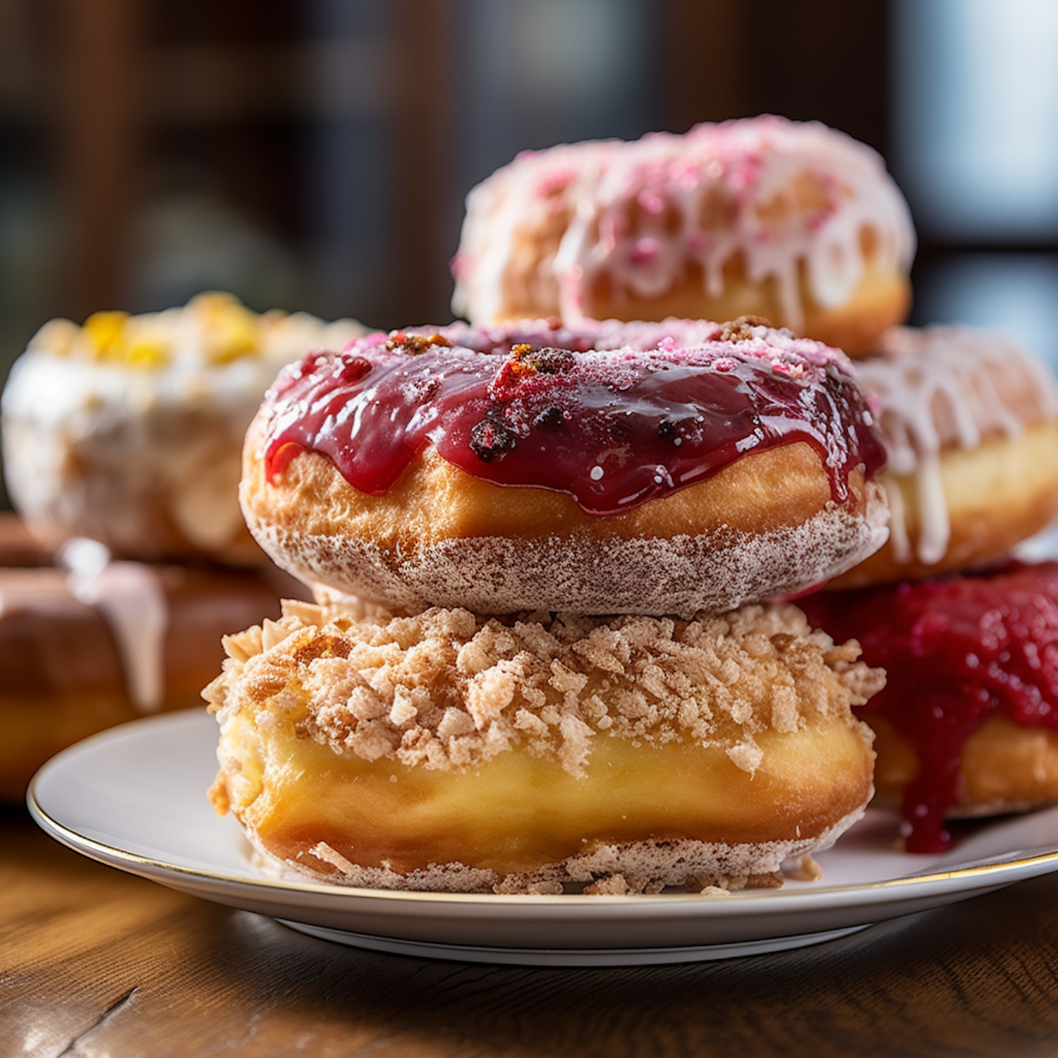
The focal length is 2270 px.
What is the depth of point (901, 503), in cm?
38.8
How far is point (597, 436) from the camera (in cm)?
31.3
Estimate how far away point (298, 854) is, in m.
0.323
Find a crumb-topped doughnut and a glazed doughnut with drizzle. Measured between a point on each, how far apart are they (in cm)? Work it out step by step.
Crumb-topped doughnut: pixel (537, 747), depth ≈ 31.8 cm
Glazed doughnut with drizzle: pixel (693, 233), depth ≈ 39.8 cm
Gap across the image ≈ 8.7 cm
Depth gap = 39.8 - 31.8 = 8.0 cm
Total distance = sqrt(gap across the image^2 + depth gap^2) = sqrt(8.7^2 + 8.0^2) = 11.8 cm
